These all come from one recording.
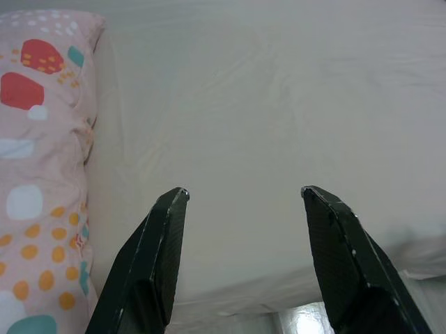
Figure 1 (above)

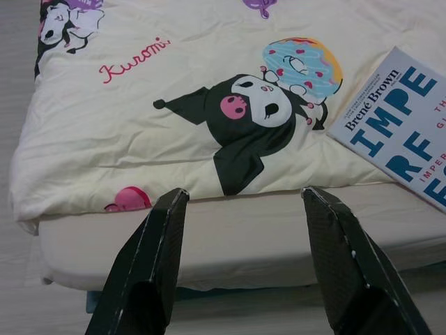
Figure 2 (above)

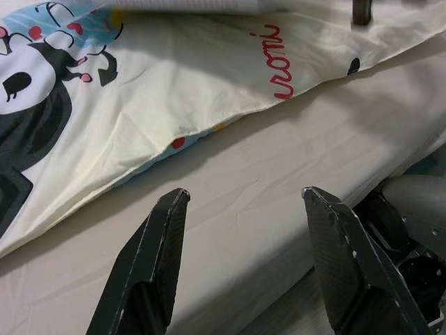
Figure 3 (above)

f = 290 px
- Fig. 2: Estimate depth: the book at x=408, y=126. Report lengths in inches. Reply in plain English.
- Around 15.4 in.
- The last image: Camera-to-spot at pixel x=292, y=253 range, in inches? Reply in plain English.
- It's 9.8 in away.
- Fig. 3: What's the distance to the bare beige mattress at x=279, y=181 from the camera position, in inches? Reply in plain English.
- It's roughly 9.6 in from the lens.
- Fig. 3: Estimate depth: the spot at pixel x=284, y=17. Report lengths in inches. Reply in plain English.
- I'd estimate 11.6 in.
